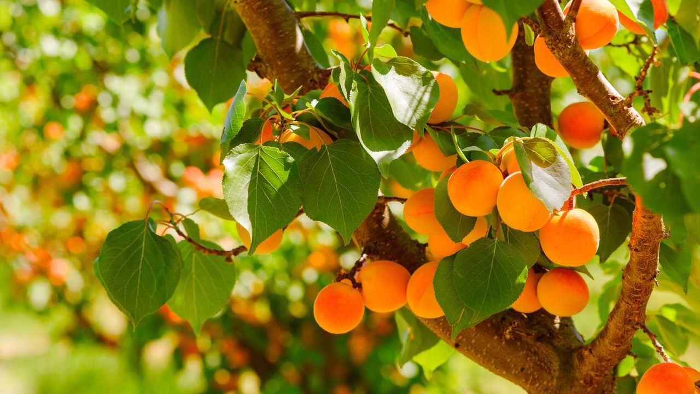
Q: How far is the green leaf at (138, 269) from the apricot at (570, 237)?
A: 34.1 centimeters.
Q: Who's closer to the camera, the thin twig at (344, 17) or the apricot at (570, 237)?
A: The apricot.
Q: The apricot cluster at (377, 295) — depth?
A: 77.5 centimeters.
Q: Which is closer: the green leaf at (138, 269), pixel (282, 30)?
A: The green leaf at (138, 269).
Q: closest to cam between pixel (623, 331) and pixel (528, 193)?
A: Pixel (528, 193).
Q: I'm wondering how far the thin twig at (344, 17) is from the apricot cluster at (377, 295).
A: 30.5 centimeters.
